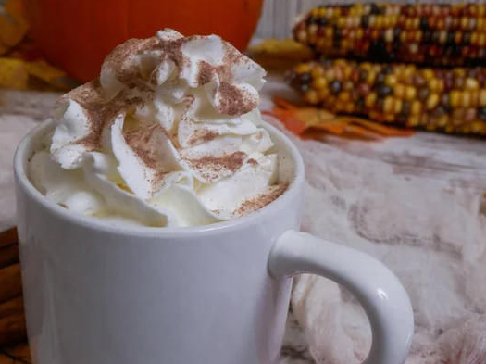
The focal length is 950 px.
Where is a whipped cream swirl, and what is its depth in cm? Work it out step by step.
Location: (162, 137)
Edge pixels: (31, 161), (260, 120)
Apparent size = √((260 - 31)² + (161 - 120)²) = 233 px
Physical size ≈ 6.6 cm
Distance = focal length · physical size / apparent size = 950 · 6.6 / 233 = 26.9 cm
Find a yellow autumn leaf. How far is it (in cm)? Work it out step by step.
Location: (280, 54)
Edge pixels: (247, 53), (313, 53)
Apparent size = 313 - 247 = 66 px
Physical size ≈ 4.3 cm
Distance = focal length · physical size / apparent size = 950 · 4.3 / 66 = 61.9 cm
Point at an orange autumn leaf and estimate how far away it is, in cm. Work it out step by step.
Location: (329, 123)
Edge pixels: (264, 112), (414, 132)
Apparent size = √((414 - 264)² + (132 - 112)²) = 151 px
Physical size ≈ 8.0 cm
Distance = focal length · physical size / apparent size = 950 · 8.0 / 151 = 50.3 cm
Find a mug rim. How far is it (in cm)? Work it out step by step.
Location: (157, 232)
Edge pixels: (27, 195), (296, 195)
Apparent size = 296 - 27 = 269 px
Physical size ≈ 7.0 cm
Distance = focal length · physical size / apparent size = 950 · 7.0 / 269 = 24.7 cm
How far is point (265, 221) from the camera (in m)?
0.25
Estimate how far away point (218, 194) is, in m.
0.26
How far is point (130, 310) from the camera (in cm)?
24.6
